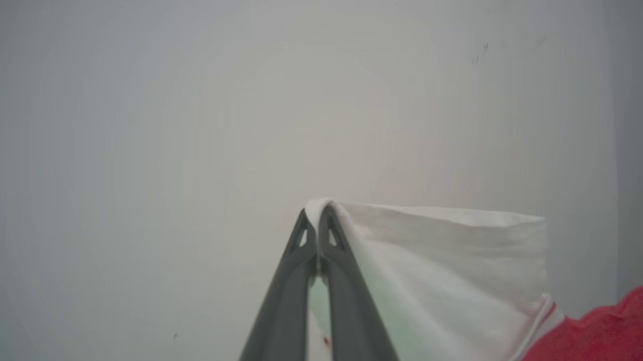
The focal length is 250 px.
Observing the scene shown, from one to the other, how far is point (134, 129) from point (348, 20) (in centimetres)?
32.5

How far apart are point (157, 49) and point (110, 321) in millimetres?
398

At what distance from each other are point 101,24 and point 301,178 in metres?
0.379

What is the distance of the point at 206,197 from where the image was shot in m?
0.322

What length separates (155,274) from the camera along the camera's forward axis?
0.351 m

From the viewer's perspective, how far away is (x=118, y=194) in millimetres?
347

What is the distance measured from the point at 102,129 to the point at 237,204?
0.222 meters

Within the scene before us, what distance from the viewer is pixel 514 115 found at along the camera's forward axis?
0.431m

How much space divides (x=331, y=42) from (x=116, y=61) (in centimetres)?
30.3

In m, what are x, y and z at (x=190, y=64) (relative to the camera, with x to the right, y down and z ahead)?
(-0.167, -0.139, 0.311)

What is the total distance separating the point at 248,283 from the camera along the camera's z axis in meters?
0.371

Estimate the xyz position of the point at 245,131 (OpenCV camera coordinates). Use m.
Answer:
(-0.089, -0.050, 0.293)

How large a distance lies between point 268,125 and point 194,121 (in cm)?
9.7

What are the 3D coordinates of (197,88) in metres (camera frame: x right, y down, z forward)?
(-0.156, -0.108, 0.309)

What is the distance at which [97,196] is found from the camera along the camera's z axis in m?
0.349

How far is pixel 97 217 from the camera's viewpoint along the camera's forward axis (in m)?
0.350

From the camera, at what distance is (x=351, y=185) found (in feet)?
1.060

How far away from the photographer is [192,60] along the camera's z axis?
0.312m
